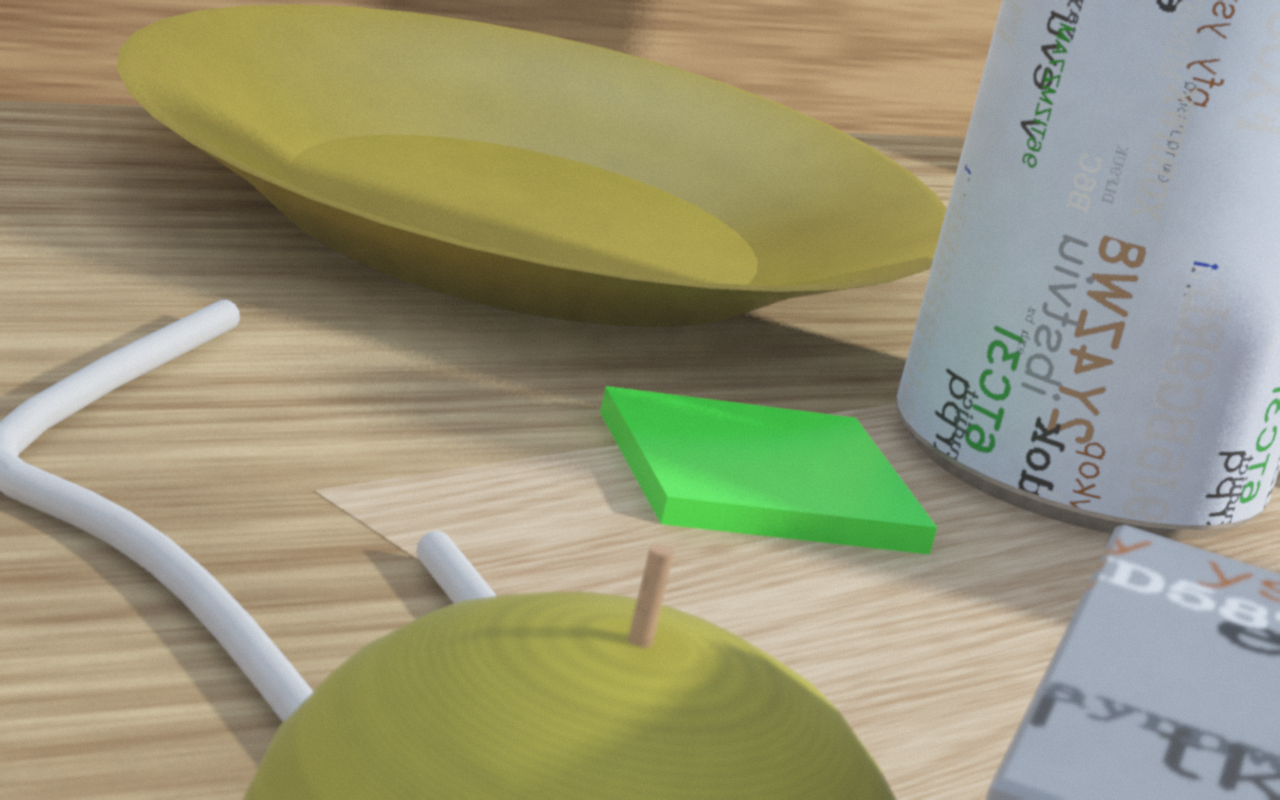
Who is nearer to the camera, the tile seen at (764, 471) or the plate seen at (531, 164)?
the tile
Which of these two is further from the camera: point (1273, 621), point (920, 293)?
point (920, 293)
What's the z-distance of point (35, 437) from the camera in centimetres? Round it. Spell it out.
forty-eight centimetres
